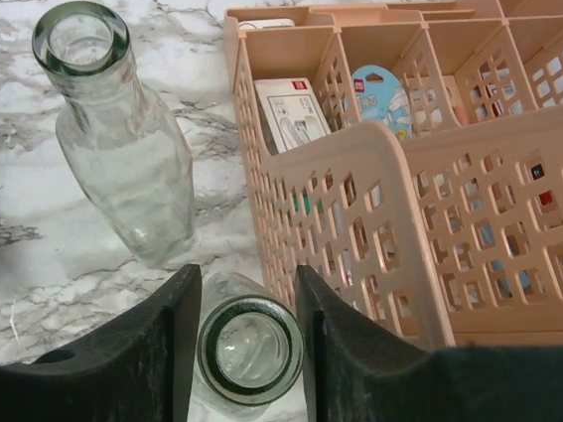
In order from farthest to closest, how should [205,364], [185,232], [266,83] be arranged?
[266,83] → [185,232] → [205,364]

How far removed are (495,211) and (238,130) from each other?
0.263 meters

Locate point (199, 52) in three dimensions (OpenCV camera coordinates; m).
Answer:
(-0.083, -0.160, 0.433)

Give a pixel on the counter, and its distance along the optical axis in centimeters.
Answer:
(41, 232), 35.7 centimeters

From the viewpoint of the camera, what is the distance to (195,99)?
0.417 meters

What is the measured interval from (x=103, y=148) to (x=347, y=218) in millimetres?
104

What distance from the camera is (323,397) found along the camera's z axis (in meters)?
0.080

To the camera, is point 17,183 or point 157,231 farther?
point 17,183

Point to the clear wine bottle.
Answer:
[249, 351]

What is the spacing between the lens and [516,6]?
1.477ft

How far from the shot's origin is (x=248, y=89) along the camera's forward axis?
339 millimetres

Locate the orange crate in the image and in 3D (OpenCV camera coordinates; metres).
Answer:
(489, 178), at (0.097, -0.015, 0.205)

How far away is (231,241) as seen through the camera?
384mm

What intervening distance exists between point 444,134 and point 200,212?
22.5 centimetres

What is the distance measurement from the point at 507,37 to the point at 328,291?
1.242ft

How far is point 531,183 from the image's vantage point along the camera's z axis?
18.2cm

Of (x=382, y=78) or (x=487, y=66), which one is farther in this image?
(x=487, y=66)

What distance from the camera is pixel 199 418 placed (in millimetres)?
339

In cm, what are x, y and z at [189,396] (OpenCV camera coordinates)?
(-2.6, 5.2, 11.9)

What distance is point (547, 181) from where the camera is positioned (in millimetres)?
174
